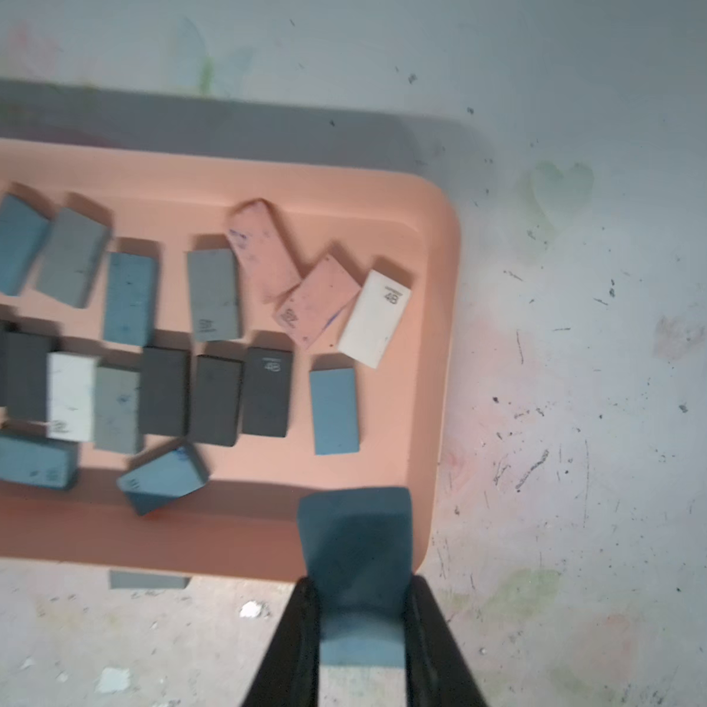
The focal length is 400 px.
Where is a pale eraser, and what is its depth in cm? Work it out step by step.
Position in the image: (380, 305)
Endpoints: (353, 309), (395, 329)
Size in the image = sqrt((395 - 353)^2 + (329 - 309)^2) = 47 px
Real size: about 2.5 cm
Depth = focal length * real size / size in the image = 400 * 2.5 / 47 = 21.3 cm
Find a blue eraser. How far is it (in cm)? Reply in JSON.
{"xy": [15, 237], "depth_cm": 21.6}
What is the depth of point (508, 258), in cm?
22.5
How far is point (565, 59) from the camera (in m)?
0.215
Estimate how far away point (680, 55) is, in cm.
21.4
